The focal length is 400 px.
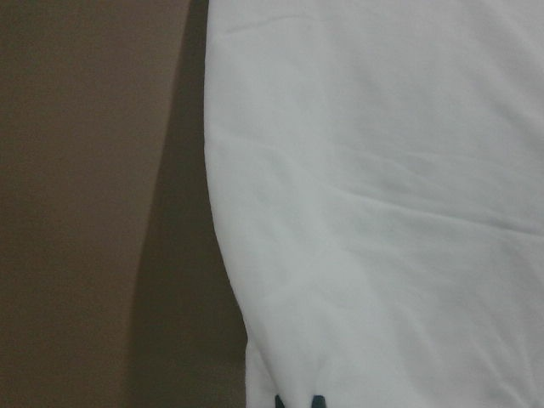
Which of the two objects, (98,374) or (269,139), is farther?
(269,139)

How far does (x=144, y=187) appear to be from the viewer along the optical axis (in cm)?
19.3

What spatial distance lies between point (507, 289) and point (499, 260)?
0.065 ft

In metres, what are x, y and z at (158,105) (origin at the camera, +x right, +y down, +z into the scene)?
(-0.057, -0.051, 0.199)

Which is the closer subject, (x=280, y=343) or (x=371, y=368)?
(x=280, y=343)

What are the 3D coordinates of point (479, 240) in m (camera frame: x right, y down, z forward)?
(0.134, 0.022, 0.255)

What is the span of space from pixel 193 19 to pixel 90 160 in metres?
0.092

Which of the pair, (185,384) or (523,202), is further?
(523,202)

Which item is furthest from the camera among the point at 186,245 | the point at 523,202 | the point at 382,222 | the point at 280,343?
the point at 523,202

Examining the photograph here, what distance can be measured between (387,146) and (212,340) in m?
0.148

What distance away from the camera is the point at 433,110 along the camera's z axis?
0.829ft

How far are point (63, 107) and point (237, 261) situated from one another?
10.9 cm

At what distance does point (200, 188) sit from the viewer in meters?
0.202

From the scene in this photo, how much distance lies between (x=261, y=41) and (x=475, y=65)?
0.501 ft

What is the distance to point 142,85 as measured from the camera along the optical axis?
0.197 meters

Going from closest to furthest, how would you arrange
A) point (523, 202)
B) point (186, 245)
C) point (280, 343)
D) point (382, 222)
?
point (280, 343) < point (186, 245) < point (382, 222) < point (523, 202)

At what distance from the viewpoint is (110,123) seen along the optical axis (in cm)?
19.1

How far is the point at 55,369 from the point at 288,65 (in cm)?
19.0

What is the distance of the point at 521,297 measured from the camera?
0.263m

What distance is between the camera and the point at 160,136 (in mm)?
198

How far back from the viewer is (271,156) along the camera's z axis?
211 mm

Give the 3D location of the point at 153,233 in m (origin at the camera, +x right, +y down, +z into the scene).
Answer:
(-0.058, 0.013, 0.192)

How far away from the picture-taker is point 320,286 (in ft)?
0.673
